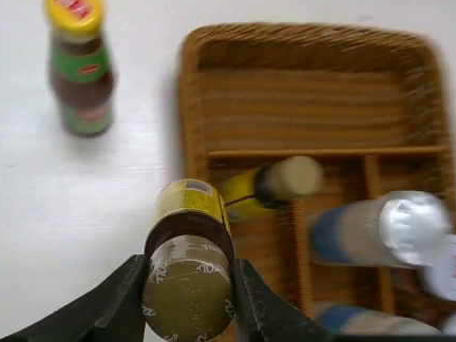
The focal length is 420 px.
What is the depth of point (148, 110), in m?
0.43
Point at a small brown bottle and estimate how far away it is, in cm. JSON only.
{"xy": [80, 71], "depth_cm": 27.8}
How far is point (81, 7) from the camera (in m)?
0.23
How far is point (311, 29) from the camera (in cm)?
41.7
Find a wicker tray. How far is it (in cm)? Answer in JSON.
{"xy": [347, 97], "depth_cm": 47.9}
